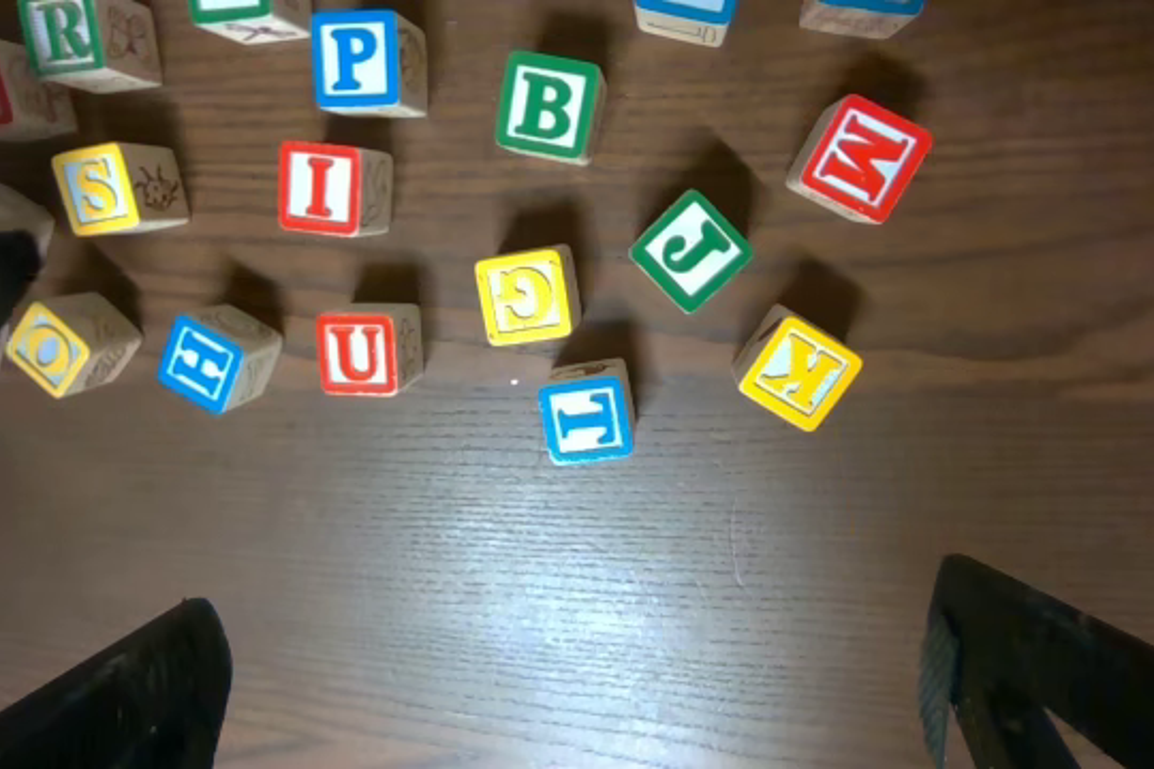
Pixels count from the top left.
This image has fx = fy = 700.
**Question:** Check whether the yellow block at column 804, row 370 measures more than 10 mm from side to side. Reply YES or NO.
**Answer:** YES

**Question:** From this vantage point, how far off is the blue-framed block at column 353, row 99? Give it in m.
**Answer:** around 0.233 m

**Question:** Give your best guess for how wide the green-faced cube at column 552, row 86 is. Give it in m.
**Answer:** around 0.032 m

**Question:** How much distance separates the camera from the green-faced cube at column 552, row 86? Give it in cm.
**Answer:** around 22.2 cm

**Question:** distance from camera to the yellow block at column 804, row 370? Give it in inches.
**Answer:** around 9.1 in

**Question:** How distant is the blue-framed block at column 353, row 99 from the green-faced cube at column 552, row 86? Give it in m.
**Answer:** around 0.068 m

